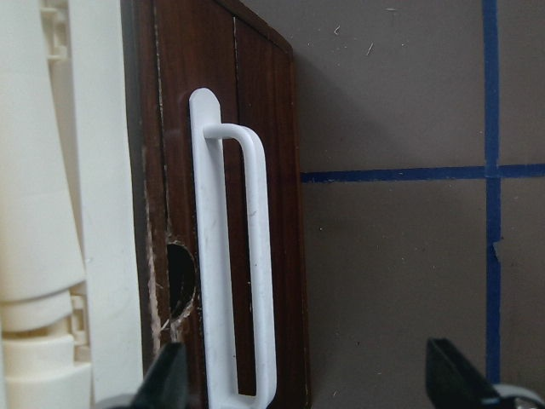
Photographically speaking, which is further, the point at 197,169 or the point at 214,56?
the point at 214,56

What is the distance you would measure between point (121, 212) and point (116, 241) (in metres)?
0.013

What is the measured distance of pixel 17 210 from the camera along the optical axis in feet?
0.468

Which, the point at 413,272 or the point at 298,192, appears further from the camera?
the point at 298,192

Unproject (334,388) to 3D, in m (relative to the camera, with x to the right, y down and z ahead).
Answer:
(0.057, 0.171, 0.371)

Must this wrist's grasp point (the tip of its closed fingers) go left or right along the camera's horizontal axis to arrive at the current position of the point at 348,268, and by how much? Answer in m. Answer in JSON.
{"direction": "right", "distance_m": 0.056}

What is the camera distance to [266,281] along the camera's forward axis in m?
0.216

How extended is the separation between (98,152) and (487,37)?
293 mm

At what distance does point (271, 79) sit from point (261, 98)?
0.091ft

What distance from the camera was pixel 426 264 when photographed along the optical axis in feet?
1.085

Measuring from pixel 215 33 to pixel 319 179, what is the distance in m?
0.168

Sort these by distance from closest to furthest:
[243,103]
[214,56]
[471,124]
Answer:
[214,56]
[243,103]
[471,124]

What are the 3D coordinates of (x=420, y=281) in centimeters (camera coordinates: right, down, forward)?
(12.3, 6.4, 33.3)

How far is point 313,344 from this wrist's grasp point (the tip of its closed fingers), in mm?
231

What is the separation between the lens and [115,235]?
0.174 metres

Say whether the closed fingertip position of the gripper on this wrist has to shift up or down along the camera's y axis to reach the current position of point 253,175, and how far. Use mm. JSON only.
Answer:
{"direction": "up", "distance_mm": 74}

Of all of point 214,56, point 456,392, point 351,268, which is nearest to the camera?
point 456,392

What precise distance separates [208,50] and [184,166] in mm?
75

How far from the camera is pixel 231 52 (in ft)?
0.843

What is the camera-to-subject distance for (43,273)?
0.485 feet

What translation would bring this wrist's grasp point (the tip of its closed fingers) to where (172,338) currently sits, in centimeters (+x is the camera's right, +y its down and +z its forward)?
(-6.2, 0.8, 3.6)

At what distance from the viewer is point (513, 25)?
0.294 m

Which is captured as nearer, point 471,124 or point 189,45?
point 189,45

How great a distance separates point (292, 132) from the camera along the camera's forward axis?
1.166ft

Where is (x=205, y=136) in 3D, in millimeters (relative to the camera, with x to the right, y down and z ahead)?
(-37, -38, 217)

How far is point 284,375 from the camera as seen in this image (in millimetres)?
327

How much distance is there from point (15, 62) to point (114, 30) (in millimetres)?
48
